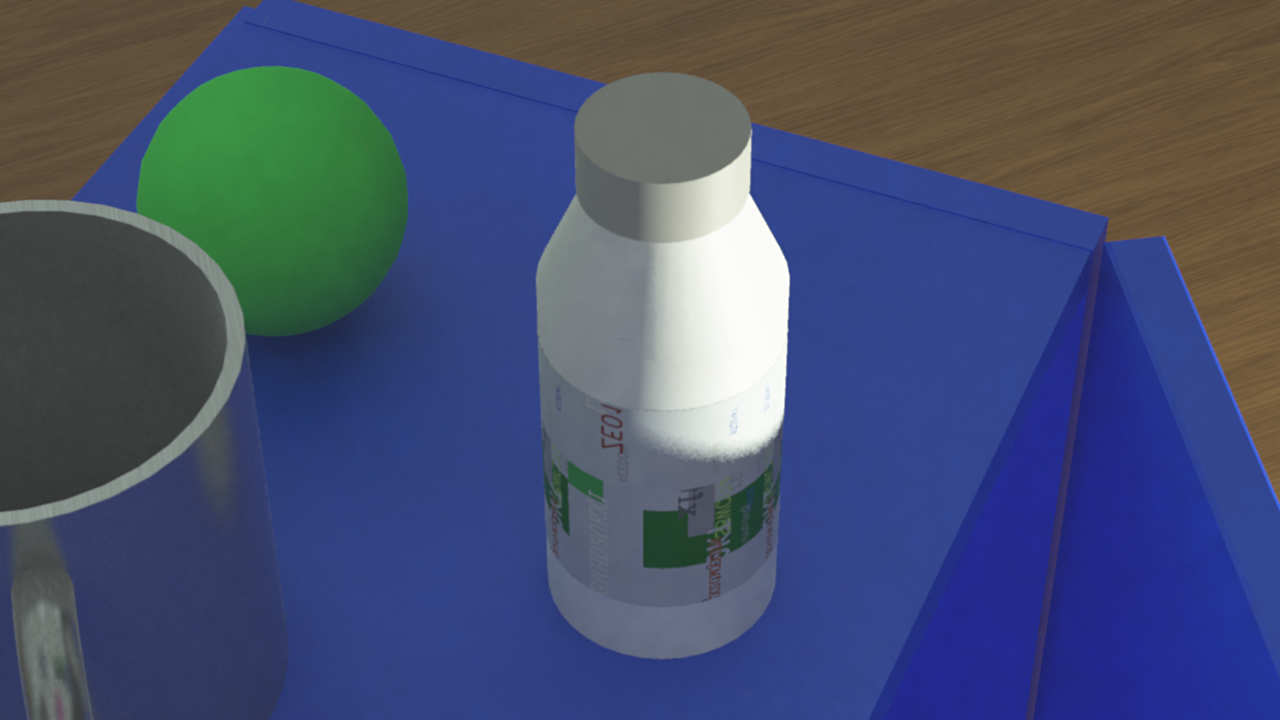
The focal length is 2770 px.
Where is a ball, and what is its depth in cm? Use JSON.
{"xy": [281, 193], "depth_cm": 55.7}
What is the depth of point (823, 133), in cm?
156.5
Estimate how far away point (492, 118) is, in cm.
65.0
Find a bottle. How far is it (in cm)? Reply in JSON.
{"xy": [662, 374], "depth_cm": 47.8}
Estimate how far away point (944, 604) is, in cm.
71.1
